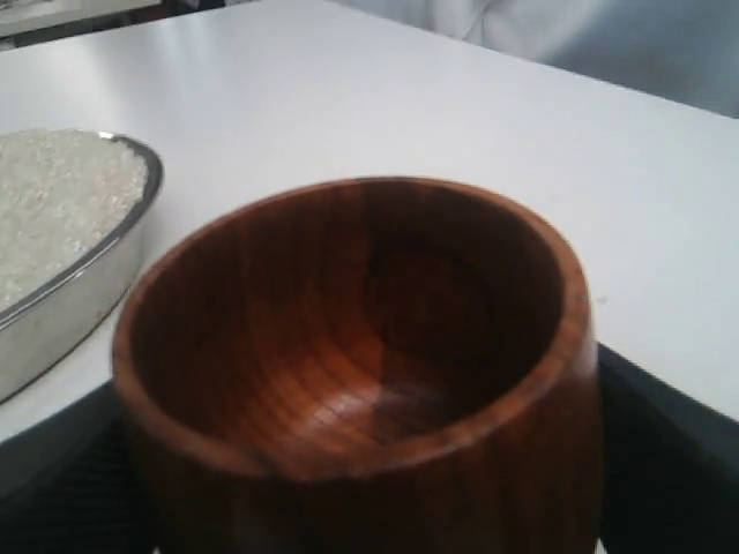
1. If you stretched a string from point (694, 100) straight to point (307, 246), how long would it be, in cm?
56 cm
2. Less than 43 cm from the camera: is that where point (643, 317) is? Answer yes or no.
Yes
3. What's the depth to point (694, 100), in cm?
55 cm
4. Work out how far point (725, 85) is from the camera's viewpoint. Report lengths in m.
0.52 m
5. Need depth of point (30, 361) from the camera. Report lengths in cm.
19 cm
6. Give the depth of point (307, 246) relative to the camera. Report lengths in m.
0.12 m
